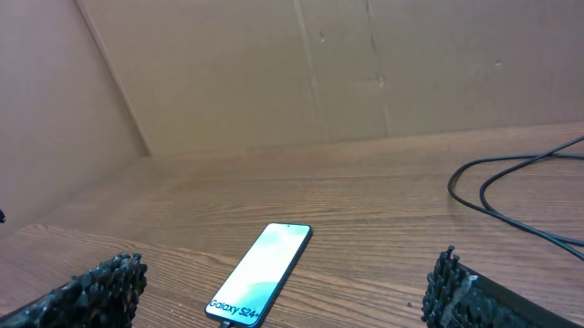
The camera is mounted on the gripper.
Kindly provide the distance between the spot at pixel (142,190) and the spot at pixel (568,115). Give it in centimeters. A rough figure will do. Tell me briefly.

The distance from the spot at pixel (142,190) to the spot at pixel (568,115) is 89 cm.

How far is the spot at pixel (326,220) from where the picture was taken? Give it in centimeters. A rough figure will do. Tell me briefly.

Relative to the camera, the spot at pixel (326,220) sits at a depth of 43 cm.

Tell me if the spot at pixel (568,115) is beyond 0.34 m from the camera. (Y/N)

Y

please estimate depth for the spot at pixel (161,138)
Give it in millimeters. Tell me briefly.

The distance from the camera to the spot at pixel (161,138) is 990 mm.

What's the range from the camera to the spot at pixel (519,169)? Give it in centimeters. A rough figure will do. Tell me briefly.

The spot at pixel (519,169) is at a depth of 41 cm.

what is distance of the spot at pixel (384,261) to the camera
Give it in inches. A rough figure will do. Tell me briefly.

Seen from the camera, the spot at pixel (384,261) lies at a depth of 13 in.

